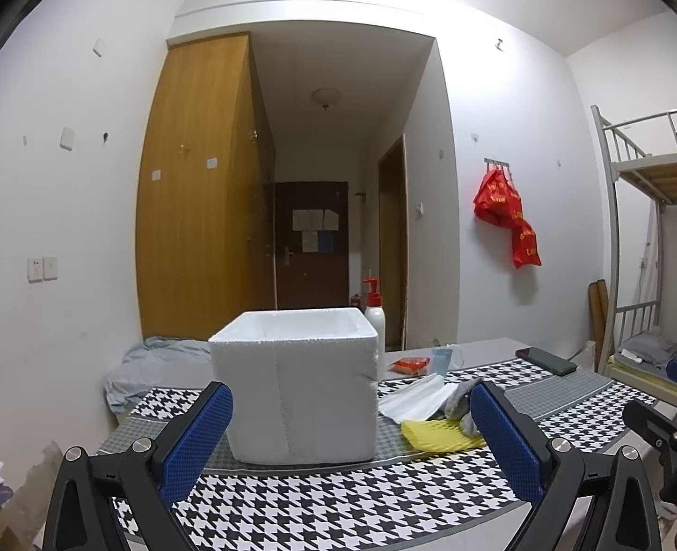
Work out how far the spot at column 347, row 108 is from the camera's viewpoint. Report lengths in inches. 105.2 inches
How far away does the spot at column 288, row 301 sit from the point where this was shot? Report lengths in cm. 398.0 centimetres
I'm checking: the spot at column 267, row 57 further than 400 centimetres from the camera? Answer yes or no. no
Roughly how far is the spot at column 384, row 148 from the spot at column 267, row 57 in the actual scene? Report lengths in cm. 152.5 centimetres
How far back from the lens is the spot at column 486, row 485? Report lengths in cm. 21.6 centimetres
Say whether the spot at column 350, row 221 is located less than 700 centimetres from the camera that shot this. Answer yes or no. yes
